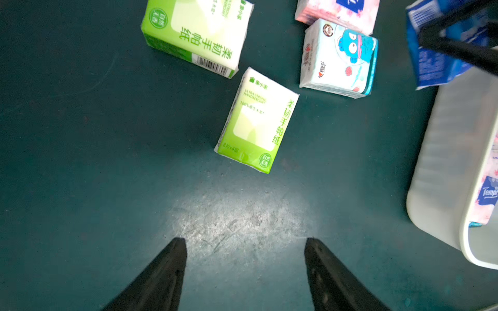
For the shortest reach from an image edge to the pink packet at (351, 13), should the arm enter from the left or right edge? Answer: right
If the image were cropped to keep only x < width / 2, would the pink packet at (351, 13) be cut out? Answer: yes
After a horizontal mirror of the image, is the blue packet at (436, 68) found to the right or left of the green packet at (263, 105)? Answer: left
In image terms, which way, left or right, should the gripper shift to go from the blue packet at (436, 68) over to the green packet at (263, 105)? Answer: left
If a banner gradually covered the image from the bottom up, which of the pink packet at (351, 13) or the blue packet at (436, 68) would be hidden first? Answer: the blue packet
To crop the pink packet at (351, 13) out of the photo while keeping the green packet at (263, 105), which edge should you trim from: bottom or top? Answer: top
